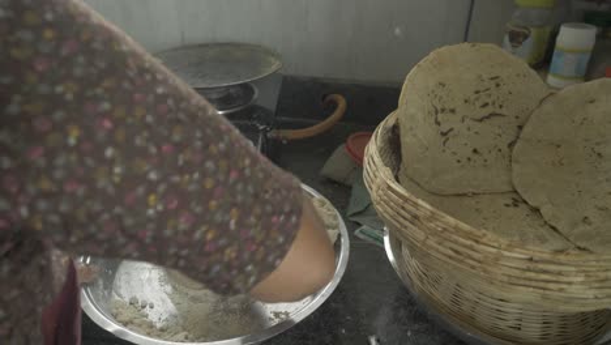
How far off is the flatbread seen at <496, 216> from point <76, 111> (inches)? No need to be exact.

Looks like 25 in.

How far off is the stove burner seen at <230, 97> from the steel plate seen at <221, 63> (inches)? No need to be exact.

Looks like 5 in.

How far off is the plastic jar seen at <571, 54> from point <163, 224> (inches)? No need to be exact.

Looks like 33 in.

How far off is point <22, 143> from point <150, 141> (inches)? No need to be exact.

Looks like 5 in.

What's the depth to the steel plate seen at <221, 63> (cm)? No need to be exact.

Approximately 145 cm.

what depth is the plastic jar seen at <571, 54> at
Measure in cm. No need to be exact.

Maybe 125 cm.

